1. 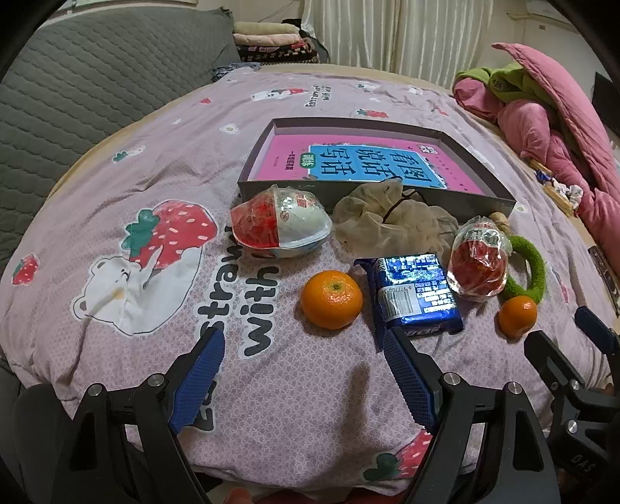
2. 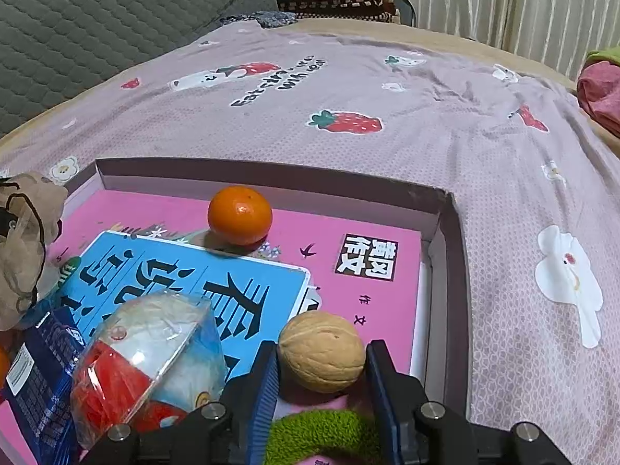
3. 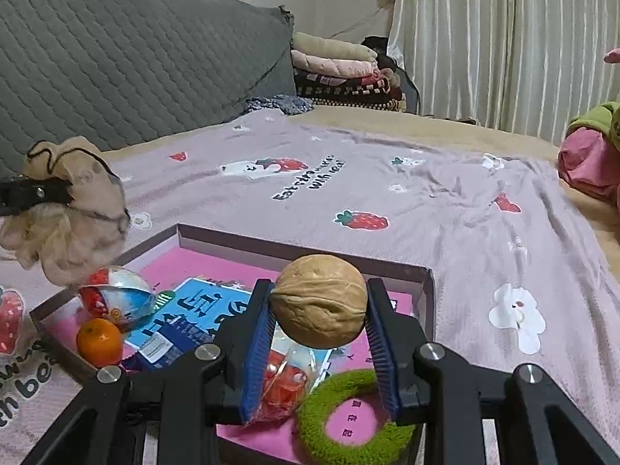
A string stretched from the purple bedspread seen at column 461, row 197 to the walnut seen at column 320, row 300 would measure 53.3 cm.
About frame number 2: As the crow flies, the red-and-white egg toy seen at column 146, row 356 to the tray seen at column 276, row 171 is 14.8 cm.
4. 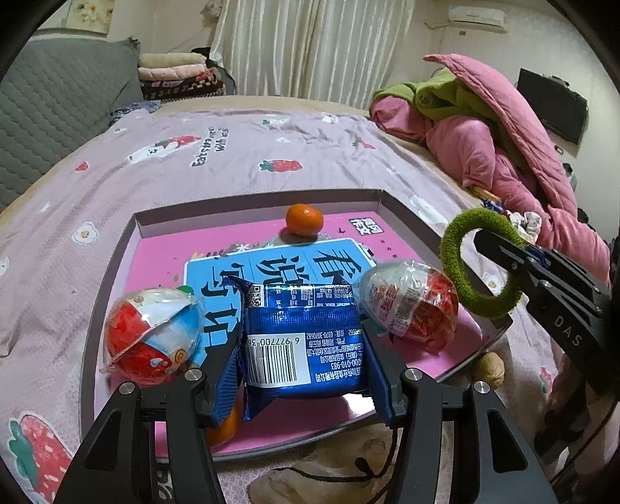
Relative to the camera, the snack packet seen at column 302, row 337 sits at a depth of 9.5 cm.
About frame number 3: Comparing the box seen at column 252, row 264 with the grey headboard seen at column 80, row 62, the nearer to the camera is the box.
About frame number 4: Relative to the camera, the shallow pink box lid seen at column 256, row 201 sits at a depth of 24.9 cm.
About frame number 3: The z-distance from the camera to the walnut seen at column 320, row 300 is 9.8 cm.
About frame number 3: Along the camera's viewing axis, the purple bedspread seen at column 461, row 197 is 56.7 cm out.
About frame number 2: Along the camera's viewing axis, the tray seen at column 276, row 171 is 20.0 cm out.
